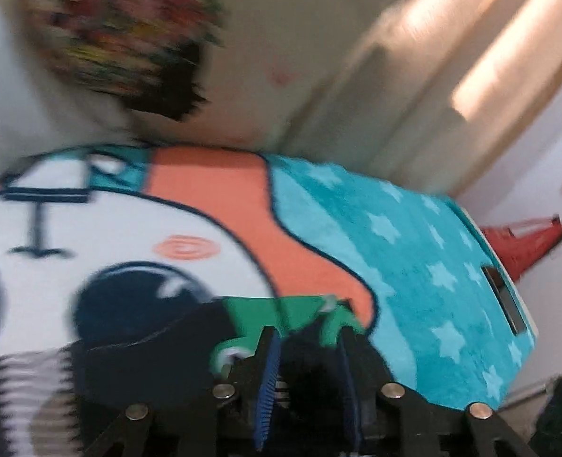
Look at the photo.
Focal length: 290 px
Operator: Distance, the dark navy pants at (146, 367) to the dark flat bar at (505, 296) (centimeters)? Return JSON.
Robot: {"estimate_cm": 61}
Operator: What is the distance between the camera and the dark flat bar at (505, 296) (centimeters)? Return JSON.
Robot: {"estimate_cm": 44}
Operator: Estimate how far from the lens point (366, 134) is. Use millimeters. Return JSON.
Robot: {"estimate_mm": 408}
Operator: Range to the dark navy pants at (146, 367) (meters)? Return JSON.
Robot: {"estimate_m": 0.14}
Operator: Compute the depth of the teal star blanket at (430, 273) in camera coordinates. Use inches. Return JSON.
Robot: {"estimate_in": 14}
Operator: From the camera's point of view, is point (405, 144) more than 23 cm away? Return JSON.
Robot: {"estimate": true}
